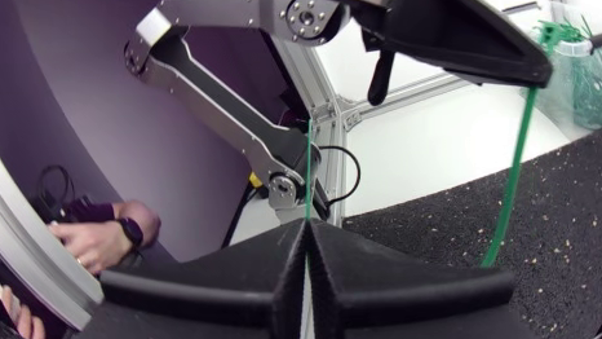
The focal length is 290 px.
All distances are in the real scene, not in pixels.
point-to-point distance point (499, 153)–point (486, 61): 15.8 in
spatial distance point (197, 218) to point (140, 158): 20.1 in
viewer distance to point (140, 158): 55.6 in
